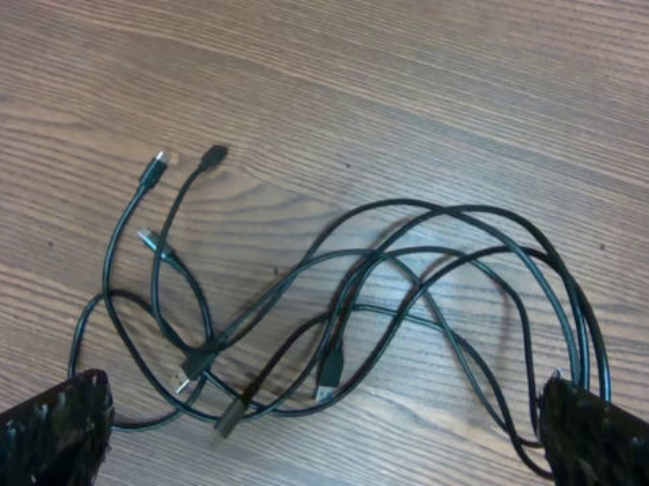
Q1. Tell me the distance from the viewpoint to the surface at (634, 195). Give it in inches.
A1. 13.3 inches

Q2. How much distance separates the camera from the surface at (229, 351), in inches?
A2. 13.0 inches

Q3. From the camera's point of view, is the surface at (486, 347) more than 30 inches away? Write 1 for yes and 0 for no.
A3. 0

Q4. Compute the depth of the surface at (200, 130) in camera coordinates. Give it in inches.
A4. 13.7 inches

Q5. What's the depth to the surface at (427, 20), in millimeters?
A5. 354 millimeters

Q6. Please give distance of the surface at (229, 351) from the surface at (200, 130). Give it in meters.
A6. 0.173 meters

